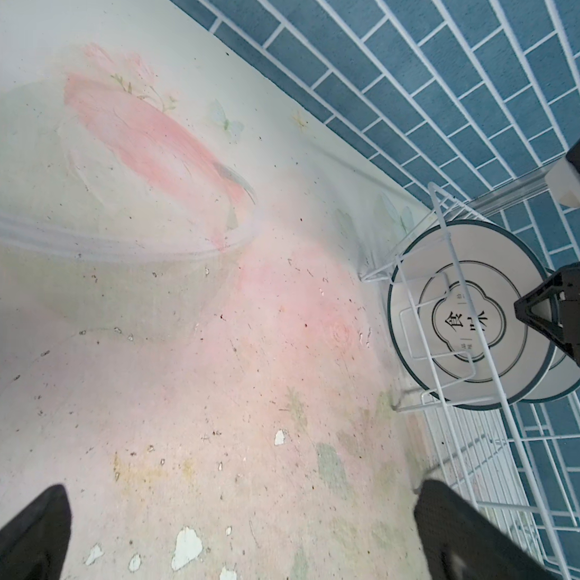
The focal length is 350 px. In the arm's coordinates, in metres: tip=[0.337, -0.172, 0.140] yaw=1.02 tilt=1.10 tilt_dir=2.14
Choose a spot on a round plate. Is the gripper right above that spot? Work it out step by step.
Round plate: at (501, 268)
Going straight down, the gripper lands at: (74, 493)
Gap right in the image ≈ 0.304 m
Gap up in the image ≈ 0.169 m
Image right, in the arm's axes = (cos(yaw), sin(yaw)) = (cos(1.02), sin(1.02)) = (0.523, 0.852)
Image up, in the arm's axes = (-sin(yaw), cos(yaw)) = (-0.852, 0.523)
Move = gap right × image right + gap up × image up = 0.304 × (0.523, 0.852) + 0.169 × (-0.852, 0.523) = (0.015, 0.347) m
Goal = tip + move = (0.337, -0.172) + (0.015, 0.347) = (0.352, 0.175) m
Distance to move = √(0.015² + 0.347²) = 0.347 m
Lined up (within 0.02 m)? 0.347 ≥ 0.02, so no
